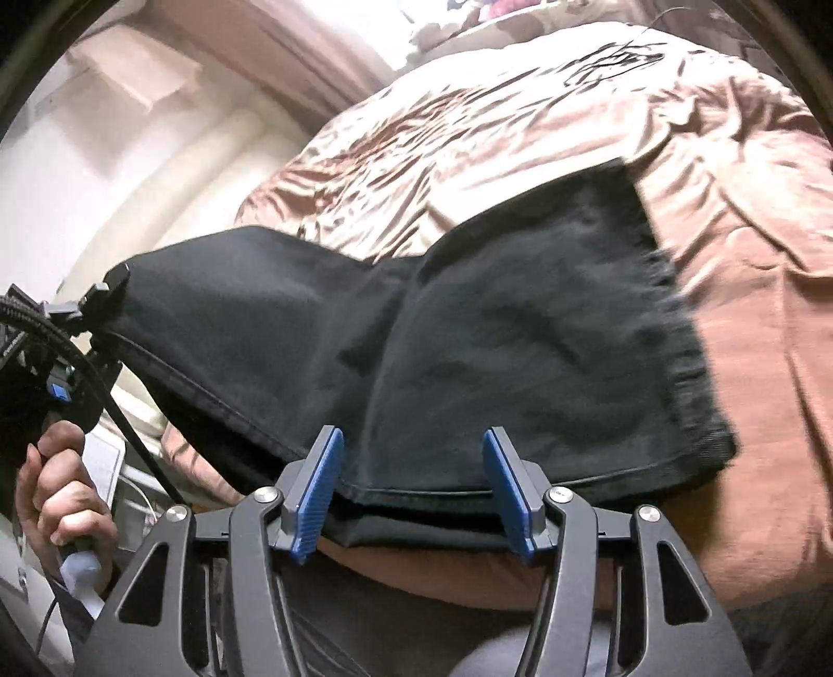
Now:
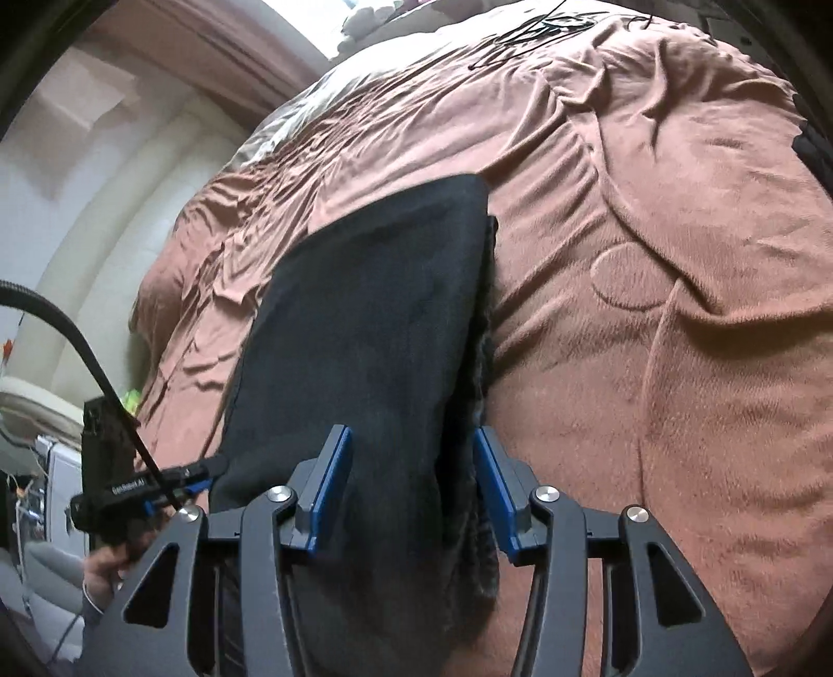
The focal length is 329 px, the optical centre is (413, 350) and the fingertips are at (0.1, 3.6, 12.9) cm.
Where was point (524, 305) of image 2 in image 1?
[690, 265]
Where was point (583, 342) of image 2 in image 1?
[737, 287]
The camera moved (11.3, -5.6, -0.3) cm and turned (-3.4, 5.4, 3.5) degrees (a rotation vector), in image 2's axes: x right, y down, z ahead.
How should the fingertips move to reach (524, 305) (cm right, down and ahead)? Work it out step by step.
Same point in image 1: (690, 265)
Lens distortion: too large to triangulate
Depth by eye ≈ 20.1 cm
Right of the camera ≈ 7.1 cm
Down from the camera ≈ -2.9 cm
Offset = (right, down, depth) - fingertips = (7.1, -2.9, 20.1) - (0.1, 3.6, 12.9) = (7.0, -6.5, 7.2) cm
Is that point where the fingertips would close? no
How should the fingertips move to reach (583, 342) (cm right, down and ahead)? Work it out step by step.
Same point in image 1: (737, 287)
Lens distortion: too large to triangulate
Depth by eye ≈ 17.0 cm
Right of the camera ≈ 9.7 cm
Down from the camera ≈ -0.4 cm
Offset = (right, down, depth) - fingertips = (9.7, -0.4, 17.0) - (0.1, 3.6, 12.9) = (9.6, -4.0, 4.1) cm
Is that point where the fingertips would close? no
